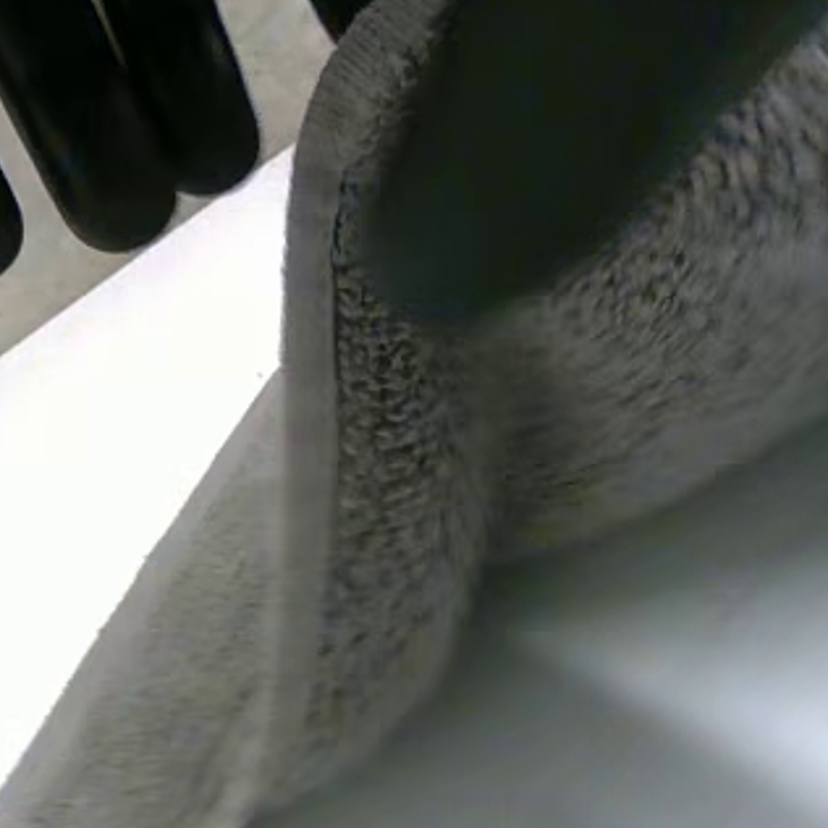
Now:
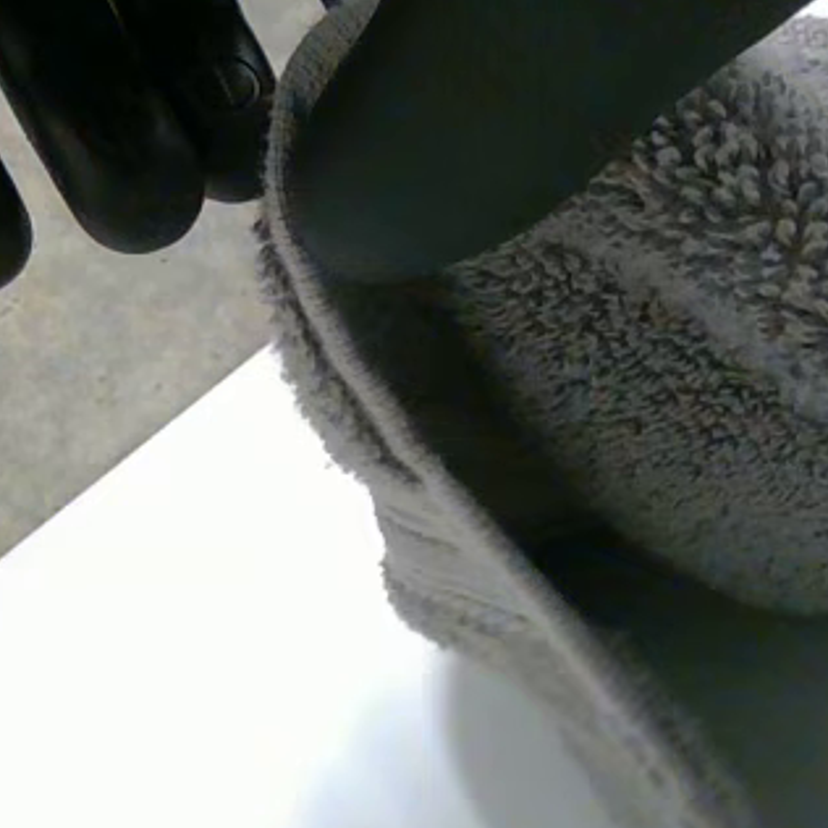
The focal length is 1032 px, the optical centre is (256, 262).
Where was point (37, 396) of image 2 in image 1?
out of view
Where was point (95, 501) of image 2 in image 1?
out of view
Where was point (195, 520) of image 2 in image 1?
[16, 442]
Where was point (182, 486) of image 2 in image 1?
[10, 410]
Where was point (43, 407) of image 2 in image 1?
out of view
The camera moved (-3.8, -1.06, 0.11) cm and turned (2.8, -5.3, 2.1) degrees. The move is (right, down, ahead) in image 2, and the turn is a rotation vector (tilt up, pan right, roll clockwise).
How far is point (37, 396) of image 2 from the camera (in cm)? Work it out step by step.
Match in image 1: out of view, so can't triangulate
Depth ≈ 64.8 cm
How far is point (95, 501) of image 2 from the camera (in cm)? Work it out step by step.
Match in image 1: out of view, so can't triangulate
Depth ≈ 62.5 cm
